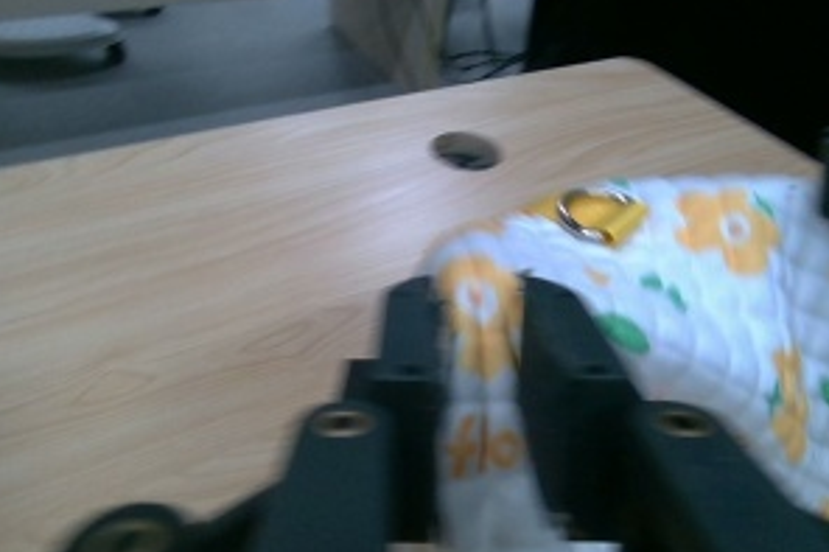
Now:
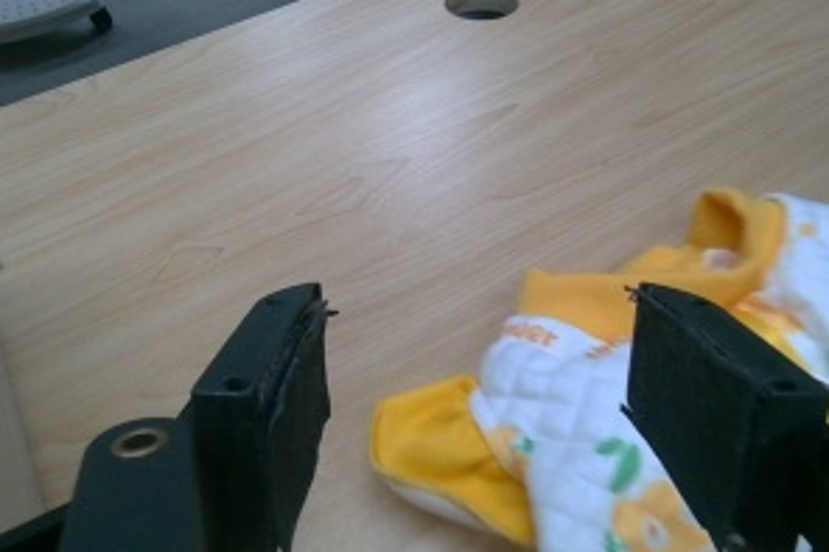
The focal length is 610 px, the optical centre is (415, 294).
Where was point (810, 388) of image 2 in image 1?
on the gripper
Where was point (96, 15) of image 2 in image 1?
[113, 46]
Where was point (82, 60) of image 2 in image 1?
[88, 87]
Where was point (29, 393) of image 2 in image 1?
out of view
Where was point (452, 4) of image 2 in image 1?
[440, 144]
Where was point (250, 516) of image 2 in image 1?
on the gripper
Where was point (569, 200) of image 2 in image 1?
hidden
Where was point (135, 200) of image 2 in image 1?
[79, 304]
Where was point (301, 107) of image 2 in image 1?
[269, 231]
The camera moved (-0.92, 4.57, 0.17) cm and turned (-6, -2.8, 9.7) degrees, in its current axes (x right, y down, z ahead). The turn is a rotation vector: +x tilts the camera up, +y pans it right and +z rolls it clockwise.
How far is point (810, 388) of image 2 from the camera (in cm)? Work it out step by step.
Match in image 1: it moves with the camera, so can't triangulate
Depth by eye: about 6.8 cm
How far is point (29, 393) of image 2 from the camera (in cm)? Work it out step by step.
Match in image 1: out of view, so can't triangulate
Depth by eye: about 22.5 cm
